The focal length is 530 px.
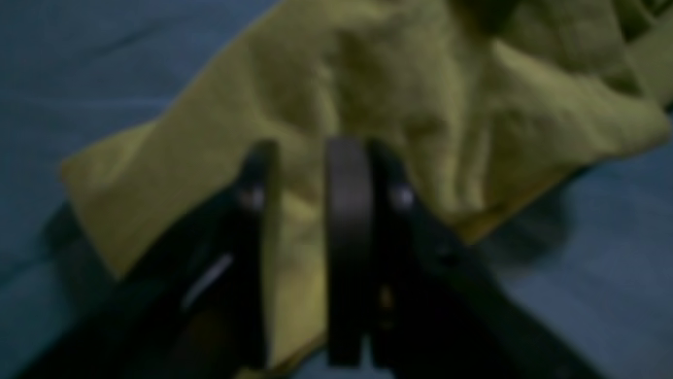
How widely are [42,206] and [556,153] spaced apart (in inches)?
7.88

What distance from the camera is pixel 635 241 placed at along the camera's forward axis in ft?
0.639

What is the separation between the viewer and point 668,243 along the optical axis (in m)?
0.194

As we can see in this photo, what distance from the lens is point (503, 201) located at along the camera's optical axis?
0.192 meters

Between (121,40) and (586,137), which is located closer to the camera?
(586,137)

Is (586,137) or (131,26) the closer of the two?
(586,137)

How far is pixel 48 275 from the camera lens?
0.211 meters

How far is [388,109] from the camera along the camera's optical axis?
0.186 m

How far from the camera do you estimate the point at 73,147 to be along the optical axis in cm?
21.8

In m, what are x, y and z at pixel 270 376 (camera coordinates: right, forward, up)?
(-0.026, 0.200, -0.073)

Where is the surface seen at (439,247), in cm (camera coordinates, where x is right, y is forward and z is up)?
(1.6, 8.5, -0.9)

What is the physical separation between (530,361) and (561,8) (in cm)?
16.4

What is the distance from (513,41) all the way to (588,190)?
62mm

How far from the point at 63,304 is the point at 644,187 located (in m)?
0.230

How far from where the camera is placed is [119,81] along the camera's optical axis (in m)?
0.220

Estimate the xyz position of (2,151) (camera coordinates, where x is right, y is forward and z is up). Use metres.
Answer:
(-0.142, 0.220, 0.016)

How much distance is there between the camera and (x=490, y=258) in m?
0.198

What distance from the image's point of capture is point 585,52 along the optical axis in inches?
7.48

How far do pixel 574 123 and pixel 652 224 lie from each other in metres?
0.052

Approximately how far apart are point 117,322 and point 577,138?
160 mm
